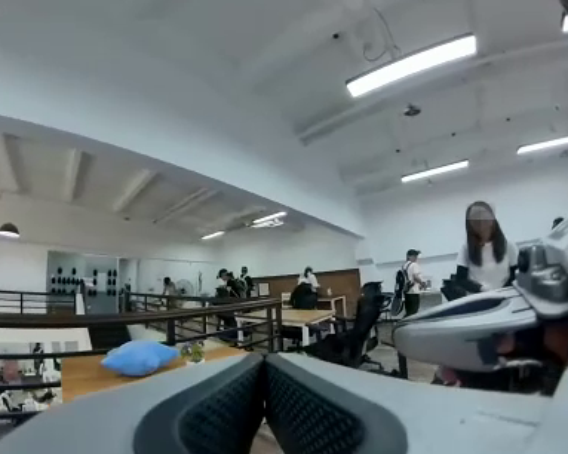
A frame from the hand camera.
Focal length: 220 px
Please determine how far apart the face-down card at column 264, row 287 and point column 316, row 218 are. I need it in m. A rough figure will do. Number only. face-down card not found
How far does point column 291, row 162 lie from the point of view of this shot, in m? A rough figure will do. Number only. 3.3
